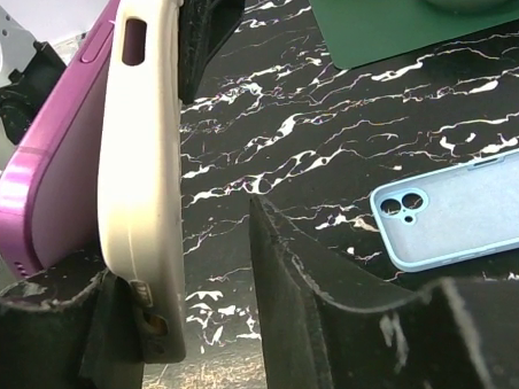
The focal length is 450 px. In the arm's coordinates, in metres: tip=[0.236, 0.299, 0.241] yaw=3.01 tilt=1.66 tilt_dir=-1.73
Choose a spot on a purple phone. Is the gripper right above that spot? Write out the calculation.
Purple phone: pixel (44, 211)
Spot straight below the gripper: (202, 203)
Gap right in the image ~ -0.010 m
Gap up in the image ~ -0.043 m
Image right, in the arm's axes = (cos(yaw), sin(yaw)) = (cos(3.01), sin(3.01)) = (-0.991, 0.131)
Image up, in the arm's axes = (-sin(yaw), cos(yaw)) = (-0.131, -0.991)
Move = gap right * image right + gap up * image up = -0.010 * (-0.991, 0.131) + (-0.043) * (-0.131, -0.991) = (0.016, 0.041) m
Target = tip + move = (0.236, 0.299) + (0.016, 0.041) = (0.252, 0.340) m
Length of the move = sqrt(0.016**2 + 0.041**2) = 0.044 m
Lined up (within 0.02 m)? 0.044 >= 0.02, so no
